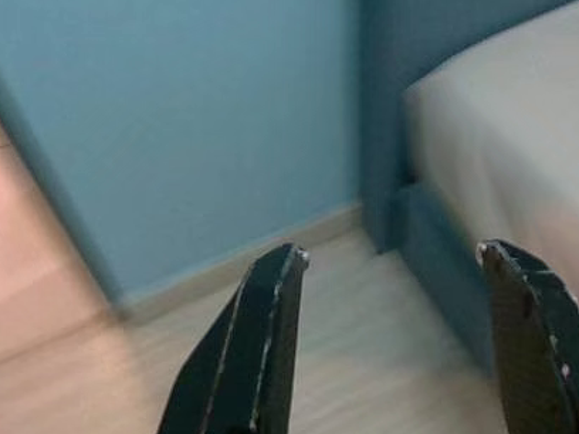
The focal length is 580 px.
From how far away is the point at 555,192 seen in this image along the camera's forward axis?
524mm

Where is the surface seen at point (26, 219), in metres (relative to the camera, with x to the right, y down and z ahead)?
(-0.354, 0.001, 0.830)

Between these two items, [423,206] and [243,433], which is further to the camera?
[423,206]

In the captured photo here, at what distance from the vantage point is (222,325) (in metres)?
0.085

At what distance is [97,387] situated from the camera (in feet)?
3.003

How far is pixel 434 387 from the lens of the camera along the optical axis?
0.847m

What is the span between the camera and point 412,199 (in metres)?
0.833

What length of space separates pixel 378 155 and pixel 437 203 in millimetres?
125

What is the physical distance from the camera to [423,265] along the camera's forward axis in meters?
0.899

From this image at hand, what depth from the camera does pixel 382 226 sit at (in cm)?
94.1

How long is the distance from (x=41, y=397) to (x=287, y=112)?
553 mm

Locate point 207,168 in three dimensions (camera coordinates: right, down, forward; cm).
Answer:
(-11.0, -6.8, 81.0)

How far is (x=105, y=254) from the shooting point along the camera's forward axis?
0.844 m

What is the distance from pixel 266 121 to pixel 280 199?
6.31 inches

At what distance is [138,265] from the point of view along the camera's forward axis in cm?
88.4

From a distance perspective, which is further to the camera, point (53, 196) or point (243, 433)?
point (53, 196)

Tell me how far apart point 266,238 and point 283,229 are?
3.2 cm

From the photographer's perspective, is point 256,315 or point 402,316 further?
point 402,316

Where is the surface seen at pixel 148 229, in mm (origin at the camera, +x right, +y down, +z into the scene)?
(-196, 15, 843)

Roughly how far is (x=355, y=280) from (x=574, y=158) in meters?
0.506

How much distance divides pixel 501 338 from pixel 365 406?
2.596 ft
